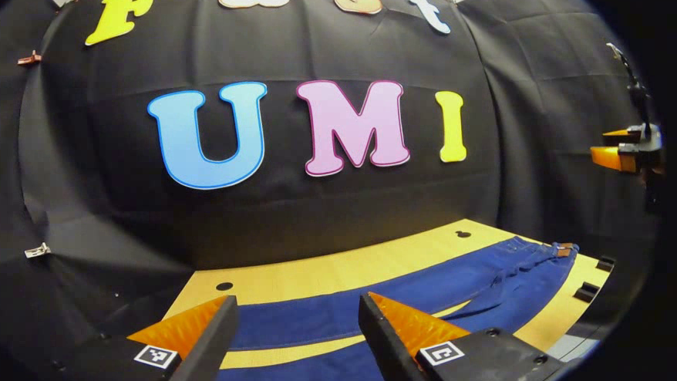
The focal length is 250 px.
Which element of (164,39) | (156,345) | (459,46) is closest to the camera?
(156,345)

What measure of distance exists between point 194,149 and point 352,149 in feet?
1.43

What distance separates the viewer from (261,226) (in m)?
0.67

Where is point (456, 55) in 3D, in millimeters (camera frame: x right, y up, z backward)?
(526, 624, -800)

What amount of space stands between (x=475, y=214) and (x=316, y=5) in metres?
1.05

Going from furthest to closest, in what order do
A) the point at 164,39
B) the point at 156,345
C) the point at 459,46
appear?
the point at 459,46 → the point at 164,39 → the point at 156,345

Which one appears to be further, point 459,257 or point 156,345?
point 459,257

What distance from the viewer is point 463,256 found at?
63.5 centimetres

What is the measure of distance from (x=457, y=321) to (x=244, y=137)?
2.267 ft

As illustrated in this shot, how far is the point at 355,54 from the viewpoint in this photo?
0.66 m

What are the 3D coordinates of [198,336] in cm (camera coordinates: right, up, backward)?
(-6.2, -8.0, -8.3)

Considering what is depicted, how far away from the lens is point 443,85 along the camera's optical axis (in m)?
0.78

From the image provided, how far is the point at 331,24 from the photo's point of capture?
0.62m

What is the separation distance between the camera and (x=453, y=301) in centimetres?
45.4

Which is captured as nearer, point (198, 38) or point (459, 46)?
point (198, 38)

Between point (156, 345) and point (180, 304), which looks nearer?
point (156, 345)

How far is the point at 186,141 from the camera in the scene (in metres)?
0.54

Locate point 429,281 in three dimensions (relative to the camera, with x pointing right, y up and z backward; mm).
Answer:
(234, -254, -550)

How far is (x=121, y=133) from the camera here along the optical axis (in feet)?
1.51

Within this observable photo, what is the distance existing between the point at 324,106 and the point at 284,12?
383mm

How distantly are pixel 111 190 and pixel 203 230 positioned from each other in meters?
0.32

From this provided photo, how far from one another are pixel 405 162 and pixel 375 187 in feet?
0.45

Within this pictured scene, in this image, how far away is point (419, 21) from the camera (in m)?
0.74
